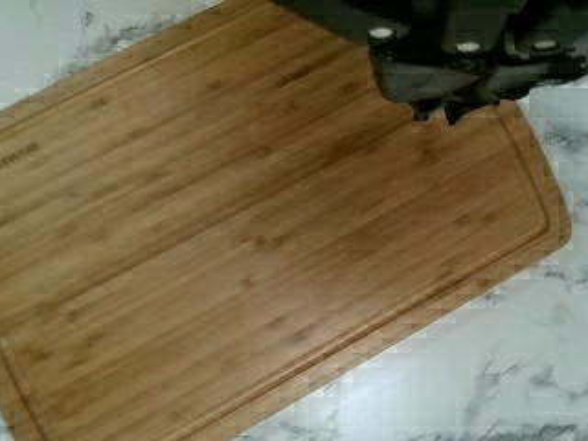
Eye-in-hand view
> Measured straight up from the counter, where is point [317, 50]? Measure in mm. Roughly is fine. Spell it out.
sixteen millimetres
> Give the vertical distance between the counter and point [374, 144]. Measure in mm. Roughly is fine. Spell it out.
seventeen millimetres
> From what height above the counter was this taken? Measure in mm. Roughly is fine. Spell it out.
four hundred eighteen millimetres
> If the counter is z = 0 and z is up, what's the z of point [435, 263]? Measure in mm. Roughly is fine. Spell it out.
fifteen millimetres
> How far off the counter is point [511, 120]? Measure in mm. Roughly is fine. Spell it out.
eighteen millimetres
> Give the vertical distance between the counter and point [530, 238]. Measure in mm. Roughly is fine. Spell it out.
fifteen millimetres
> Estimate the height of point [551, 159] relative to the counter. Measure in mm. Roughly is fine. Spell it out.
zero millimetres
